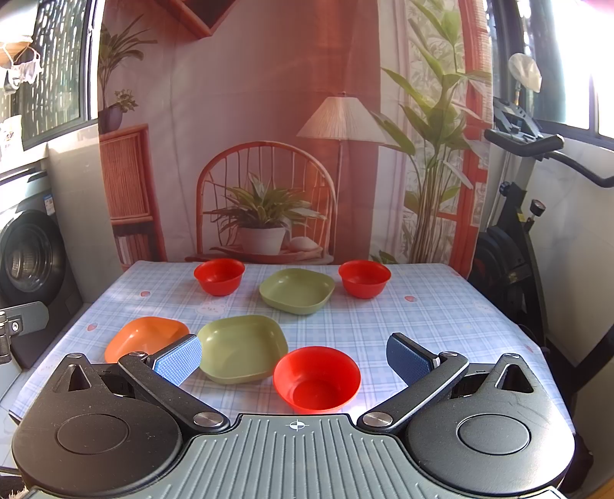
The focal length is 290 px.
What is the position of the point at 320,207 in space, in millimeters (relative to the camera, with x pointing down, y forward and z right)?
(-180, 819, 69)

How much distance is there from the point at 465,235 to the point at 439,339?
522 millimetres

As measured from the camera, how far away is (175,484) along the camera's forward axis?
36mm

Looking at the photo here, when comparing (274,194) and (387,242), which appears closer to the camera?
(274,194)

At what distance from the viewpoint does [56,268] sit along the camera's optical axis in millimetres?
1123

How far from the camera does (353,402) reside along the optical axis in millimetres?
383

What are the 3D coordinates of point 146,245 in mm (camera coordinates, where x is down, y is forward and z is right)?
(-80, 865, -502)

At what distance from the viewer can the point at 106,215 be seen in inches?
45.91

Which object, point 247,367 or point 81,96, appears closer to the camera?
point 247,367

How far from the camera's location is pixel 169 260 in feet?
2.928

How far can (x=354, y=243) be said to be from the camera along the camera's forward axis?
877 mm

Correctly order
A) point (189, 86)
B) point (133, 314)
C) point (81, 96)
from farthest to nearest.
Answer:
point (81, 96)
point (189, 86)
point (133, 314)

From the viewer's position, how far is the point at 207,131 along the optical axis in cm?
70.5

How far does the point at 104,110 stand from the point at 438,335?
108.7cm

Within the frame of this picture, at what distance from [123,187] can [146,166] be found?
11.1cm

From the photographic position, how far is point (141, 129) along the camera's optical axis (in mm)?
687

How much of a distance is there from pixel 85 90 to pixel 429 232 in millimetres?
1768

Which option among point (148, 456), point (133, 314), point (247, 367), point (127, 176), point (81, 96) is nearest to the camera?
point (148, 456)

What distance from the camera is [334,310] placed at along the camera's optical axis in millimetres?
585

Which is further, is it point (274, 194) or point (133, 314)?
point (274, 194)

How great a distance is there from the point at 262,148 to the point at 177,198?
0.299 metres

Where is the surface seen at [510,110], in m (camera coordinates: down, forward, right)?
(-0.587, 0.714, 0.791)

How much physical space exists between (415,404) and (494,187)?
124.9 centimetres
